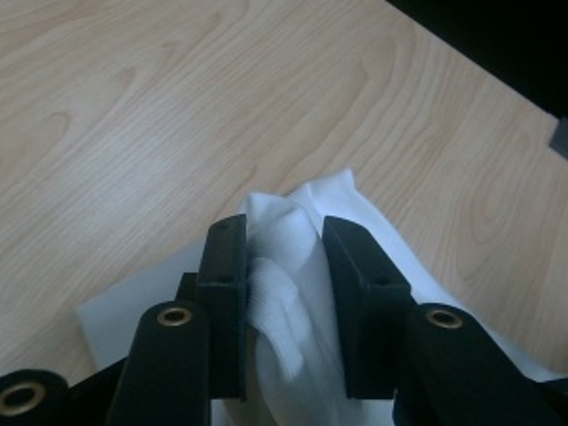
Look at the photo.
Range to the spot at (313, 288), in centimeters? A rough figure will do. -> Around 9 cm
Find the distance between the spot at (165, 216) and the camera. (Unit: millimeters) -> Around 196 mm
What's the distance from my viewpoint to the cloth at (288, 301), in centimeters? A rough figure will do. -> Around 8 cm
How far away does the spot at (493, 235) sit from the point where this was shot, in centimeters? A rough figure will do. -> Around 26 cm
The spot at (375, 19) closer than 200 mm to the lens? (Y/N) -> N
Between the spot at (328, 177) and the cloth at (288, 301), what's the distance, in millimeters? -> Around 163 mm
